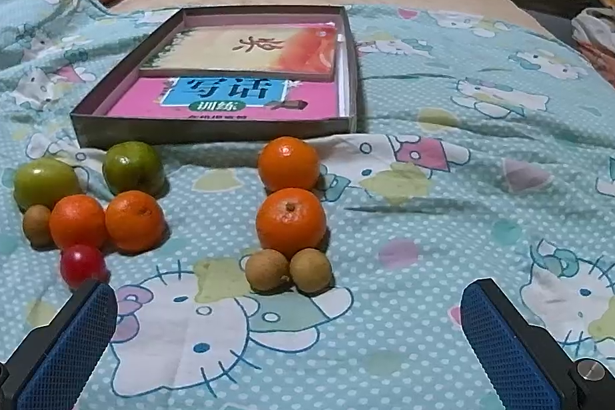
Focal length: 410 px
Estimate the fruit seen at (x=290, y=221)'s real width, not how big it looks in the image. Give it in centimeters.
around 3.8cm
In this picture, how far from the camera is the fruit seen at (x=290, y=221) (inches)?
around 8.7in
